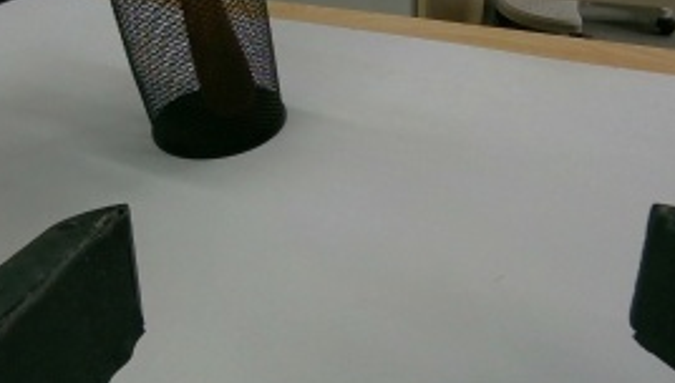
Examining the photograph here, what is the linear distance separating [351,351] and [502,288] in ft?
0.22

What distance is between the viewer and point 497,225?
25.1 centimetres

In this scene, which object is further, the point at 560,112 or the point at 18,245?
the point at 560,112

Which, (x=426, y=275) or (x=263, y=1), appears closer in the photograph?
(x=426, y=275)

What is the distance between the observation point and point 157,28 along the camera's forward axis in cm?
27.0

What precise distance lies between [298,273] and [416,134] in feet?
0.41

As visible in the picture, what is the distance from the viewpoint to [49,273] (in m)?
0.07

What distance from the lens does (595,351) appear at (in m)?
0.19

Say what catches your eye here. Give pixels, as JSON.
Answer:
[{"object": "mesh cup", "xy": [220, 79]}]

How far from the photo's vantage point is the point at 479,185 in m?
0.28

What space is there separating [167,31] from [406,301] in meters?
0.17

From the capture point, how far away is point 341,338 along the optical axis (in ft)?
0.67

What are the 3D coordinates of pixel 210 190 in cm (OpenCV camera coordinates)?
(-6.7, -0.1, 28.8)

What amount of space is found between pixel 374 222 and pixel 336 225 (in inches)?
0.70

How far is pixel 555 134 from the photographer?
12.18 inches

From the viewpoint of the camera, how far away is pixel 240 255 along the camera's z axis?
0.25 m

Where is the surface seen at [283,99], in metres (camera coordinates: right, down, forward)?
(-0.036, -0.061, 0.365)
